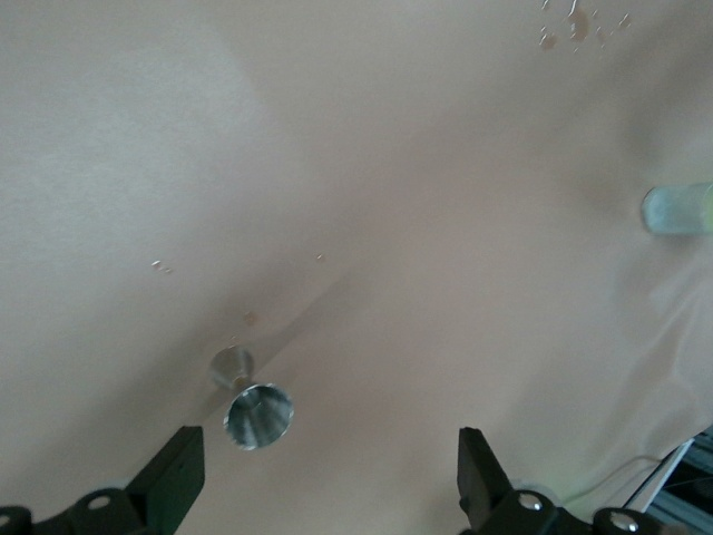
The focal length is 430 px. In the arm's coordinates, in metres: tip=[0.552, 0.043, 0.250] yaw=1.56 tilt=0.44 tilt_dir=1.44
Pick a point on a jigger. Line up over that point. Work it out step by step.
Jigger: at (259, 417)
Going straight down, the gripper lands at: (230, 305)
Error right in the image ≈ 0.000 m
Error up in the image ≈ -0.060 m
Image right, in the arm's axes = (cos(yaw), sin(yaw)) = (cos(1.56), sin(1.56)) = (0.011, 1.000)
Image up, in the arm's axes = (-sin(yaw), cos(yaw)) = (-1.000, 0.011)
Move = error right * image right + error up * image up = 0.000 * (0.011, 1.000) + (-0.060) * (-1.000, 0.011) = (0.060, -0.001) m
Goal = tip + move = (0.552, 0.043) + (0.060, -0.001) = (0.612, 0.042) m
Length of the move = sqrt(0.060^2 + (-0.001)^2) = 0.060 m
Already lined up (within 0.02 m)? 0.060 >= 0.02, so no
